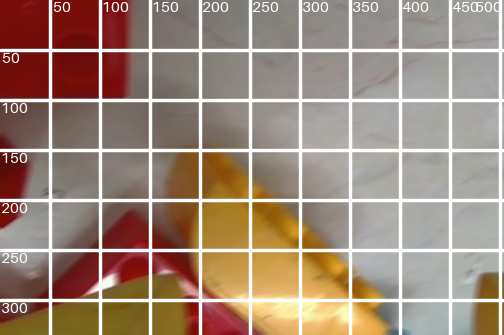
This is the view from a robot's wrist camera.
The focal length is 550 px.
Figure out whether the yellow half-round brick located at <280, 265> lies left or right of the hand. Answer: left
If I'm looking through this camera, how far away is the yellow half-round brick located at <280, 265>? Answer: 5 in
